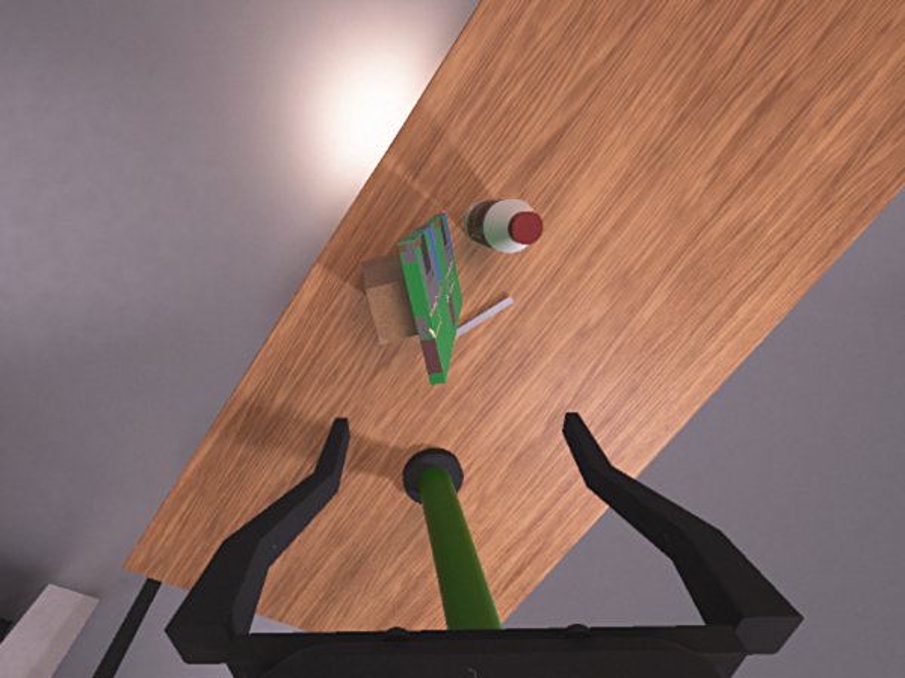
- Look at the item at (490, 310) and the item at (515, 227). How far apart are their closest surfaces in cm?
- 7.1 cm
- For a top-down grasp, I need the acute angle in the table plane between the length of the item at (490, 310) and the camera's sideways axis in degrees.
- 30°
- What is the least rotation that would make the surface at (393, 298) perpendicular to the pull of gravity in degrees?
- 0°
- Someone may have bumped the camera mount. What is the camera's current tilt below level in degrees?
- 69°
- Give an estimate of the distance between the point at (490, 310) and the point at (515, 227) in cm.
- 17.3 cm
